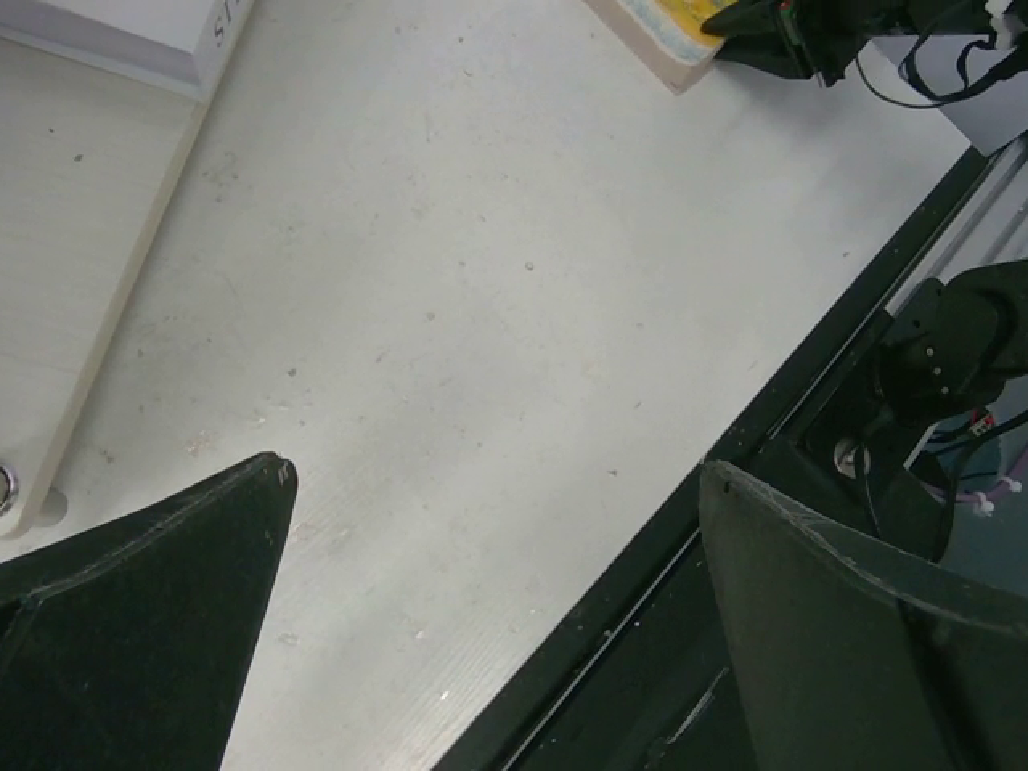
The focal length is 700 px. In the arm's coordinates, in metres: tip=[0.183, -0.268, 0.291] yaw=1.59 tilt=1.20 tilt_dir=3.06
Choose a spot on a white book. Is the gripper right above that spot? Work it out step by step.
White book: at (163, 40)
Where the gripper would land: (389, 558)
Offset right in the picture: about -0.137 m
Offset up in the picture: about 0.242 m
Picture right, in the arm's axes = (cos(yaw), sin(yaw)) = (cos(1.59), sin(1.59)) = (-0.019, 1.000)
Picture up, in the arm's axes = (-sin(yaw), cos(yaw)) = (-1.000, -0.019)
Move = offset right * picture right + offset up * picture up = -0.137 * (-0.019, 1.000) + 0.242 * (-1.000, -0.019) = (-0.239, -0.142) m
New position = tip + move = (0.183, -0.268) + (-0.239, -0.142) = (-0.056, -0.410) m
Length of the move = sqrt((-0.239)^2 + (-0.142)^2) = 0.278 m
Lined up (within 0.02 m)? 0.278 >= 0.02, so no
